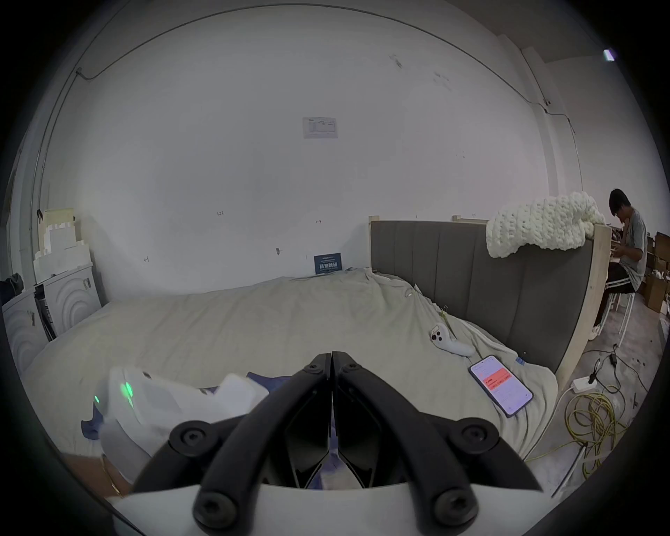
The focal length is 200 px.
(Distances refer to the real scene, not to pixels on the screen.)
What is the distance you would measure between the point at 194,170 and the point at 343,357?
139.4 centimetres

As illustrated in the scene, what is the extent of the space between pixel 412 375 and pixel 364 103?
1591 mm

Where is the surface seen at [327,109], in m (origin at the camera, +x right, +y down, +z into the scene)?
(-0.053, -1.065, 1.056)

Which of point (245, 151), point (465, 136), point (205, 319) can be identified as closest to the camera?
point (205, 319)

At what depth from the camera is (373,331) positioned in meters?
0.547

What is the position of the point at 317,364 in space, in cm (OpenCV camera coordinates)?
(-0.9, 4.8, 9.3)

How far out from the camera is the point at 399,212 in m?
1.341

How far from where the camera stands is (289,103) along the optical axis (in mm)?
984

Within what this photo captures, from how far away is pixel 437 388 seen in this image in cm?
32.4

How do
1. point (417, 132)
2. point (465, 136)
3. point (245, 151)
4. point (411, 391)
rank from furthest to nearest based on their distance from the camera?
point (465, 136)
point (417, 132)
point (245, 151)
point (411, 391)

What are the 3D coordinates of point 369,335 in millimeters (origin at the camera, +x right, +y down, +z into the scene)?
(96, 188, 532)

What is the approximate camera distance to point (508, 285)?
1.156 ft

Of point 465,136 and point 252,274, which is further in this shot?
point 465,136

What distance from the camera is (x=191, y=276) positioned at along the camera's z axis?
3.525ft

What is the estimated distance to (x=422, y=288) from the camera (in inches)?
28.13

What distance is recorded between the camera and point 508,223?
275 mm

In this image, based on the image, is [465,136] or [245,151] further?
[465,136]

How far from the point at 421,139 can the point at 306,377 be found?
172.5 cm

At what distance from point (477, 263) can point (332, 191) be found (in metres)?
0.975

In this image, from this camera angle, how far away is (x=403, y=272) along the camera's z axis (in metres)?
0.853

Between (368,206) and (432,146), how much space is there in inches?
31.94

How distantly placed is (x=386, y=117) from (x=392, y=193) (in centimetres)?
59.5

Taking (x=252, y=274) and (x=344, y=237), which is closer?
(x=252, y=274)
